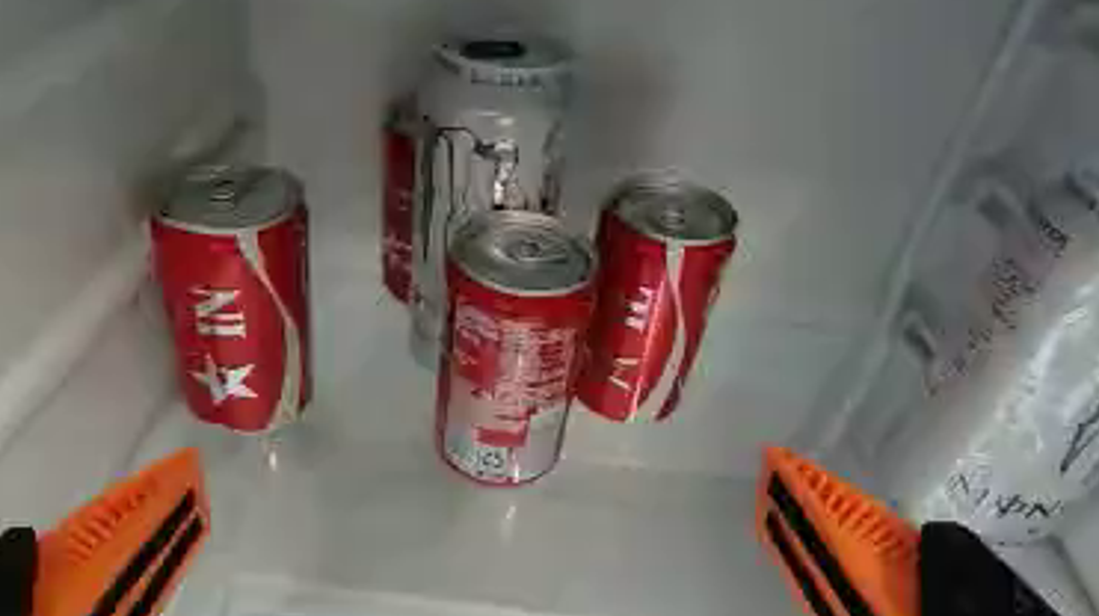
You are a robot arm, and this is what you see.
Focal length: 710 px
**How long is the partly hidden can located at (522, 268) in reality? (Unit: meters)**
0.111 m

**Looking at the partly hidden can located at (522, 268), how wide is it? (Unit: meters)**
0.051 m

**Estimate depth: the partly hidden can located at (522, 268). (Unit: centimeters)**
25.4 cm

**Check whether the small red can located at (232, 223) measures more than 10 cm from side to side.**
No

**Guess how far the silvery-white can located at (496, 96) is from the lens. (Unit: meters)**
0.266 m

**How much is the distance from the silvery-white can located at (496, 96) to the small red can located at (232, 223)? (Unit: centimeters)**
10.8 cm

